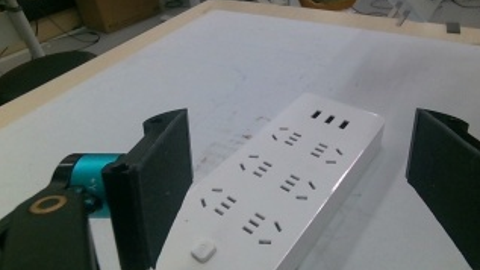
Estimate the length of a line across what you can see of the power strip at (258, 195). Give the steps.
Real size: about 8.8 cm
Endpoints: (218, 167), (316, 236)
Size in pixels = sqrt((316 - 218)^2 + (236 - 167)^2) = 120 px
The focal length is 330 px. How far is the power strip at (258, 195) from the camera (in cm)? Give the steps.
Depth = focal length * real size / size in pixels = 330 * 8.8 / 120 = 24.2 cm
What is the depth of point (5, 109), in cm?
42.1
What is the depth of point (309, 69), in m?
0.433
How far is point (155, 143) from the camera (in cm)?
8.1
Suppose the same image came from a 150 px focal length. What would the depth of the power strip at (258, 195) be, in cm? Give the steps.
Depth = focal length * real size / size in pixels = 150 * 8.8 / 120 = 11.0 cm
